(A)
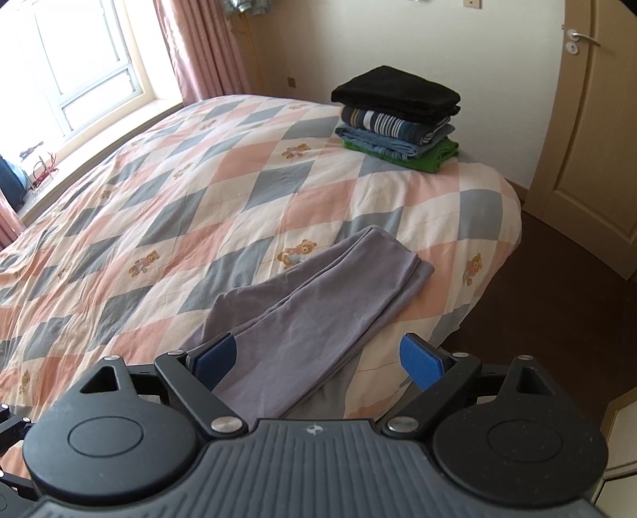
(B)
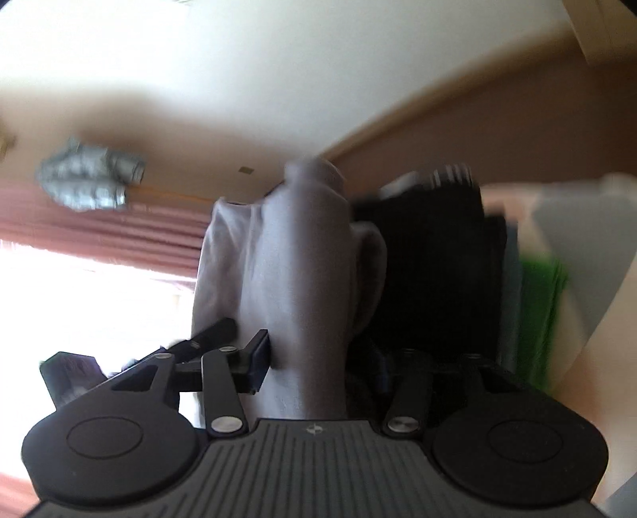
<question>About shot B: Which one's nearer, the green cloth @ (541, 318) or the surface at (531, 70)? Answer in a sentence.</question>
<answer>Out of the green cloth @ (541, 318) and the surface at (531, 70), closest to the camera is the green cloth @ (541, 318).</answer>
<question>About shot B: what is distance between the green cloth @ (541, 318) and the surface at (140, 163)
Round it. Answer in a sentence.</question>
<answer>Between the green cloth @ (541, 318) and the surface at (140, 163), the distance is 177 cm.</answer>
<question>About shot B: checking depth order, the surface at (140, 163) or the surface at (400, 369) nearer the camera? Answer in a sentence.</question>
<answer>Checking the surface at (140, 163) against the surface at (400, 369), the one with less depth is the surface at (400, 369).</answer>
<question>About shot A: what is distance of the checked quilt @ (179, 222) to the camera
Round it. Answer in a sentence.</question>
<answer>The distance from the camera to the checked quilt @ (179, 222) is 67 cm.</answer>
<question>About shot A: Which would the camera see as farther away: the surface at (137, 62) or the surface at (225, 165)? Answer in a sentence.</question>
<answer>In terms of distance to the camera, between the surface at (137, 62) and the surface at (225, 165) the larger belongs to the surface at (137, 62).</answer>
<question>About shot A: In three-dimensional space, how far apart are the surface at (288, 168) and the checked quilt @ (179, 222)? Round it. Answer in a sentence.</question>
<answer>The distance from the surface at (288, 168) to the checked quilt @ (179, 222) is 31 cm.</answer>
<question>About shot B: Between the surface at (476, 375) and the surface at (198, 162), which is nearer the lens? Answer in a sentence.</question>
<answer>Between the surface at (198, 162) and the surface at (476, 375), the one that comes first in depth is the surface at (476, 375).</answer>
